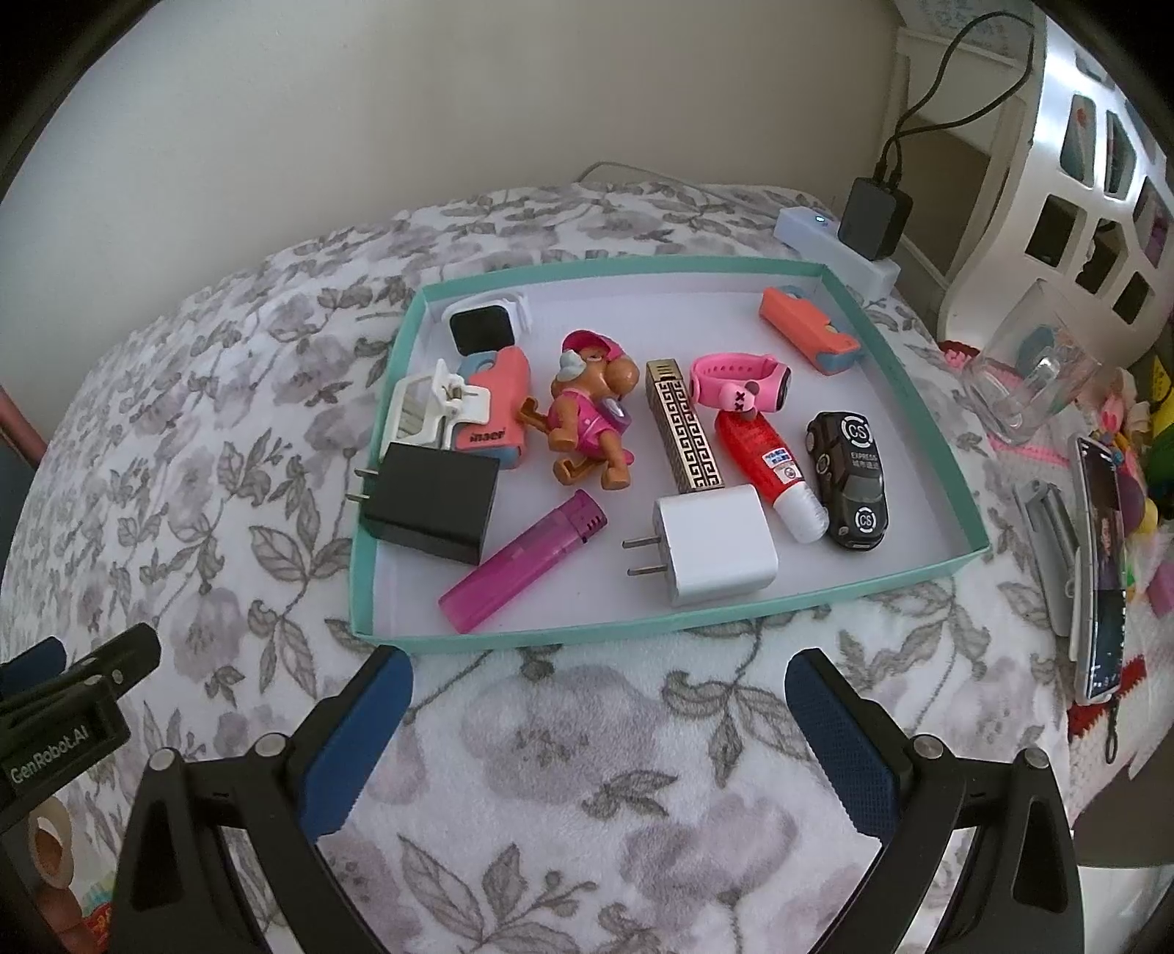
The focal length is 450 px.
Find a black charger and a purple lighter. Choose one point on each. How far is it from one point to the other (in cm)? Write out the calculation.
Black charger: at (434, 503), depth ≈ 17.2 cm
Purple lighter: at (525, 561), depth ≈ 18.5 cm
Gap across the image ≈ 4.2 cm
Depth gap = 18.5 - 17.2 = 1.3 cm
Distance = √(gap across the image² + depth gap²) = √(4.2² + 1.3²) = 4.4 cm
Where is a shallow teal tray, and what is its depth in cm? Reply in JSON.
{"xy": [664, 624], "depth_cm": 16.2}
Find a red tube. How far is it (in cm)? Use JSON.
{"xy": [771, 473], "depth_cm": 19.0}
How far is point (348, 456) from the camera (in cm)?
23.2
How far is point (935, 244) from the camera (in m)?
0.34
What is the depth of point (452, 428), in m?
0.20
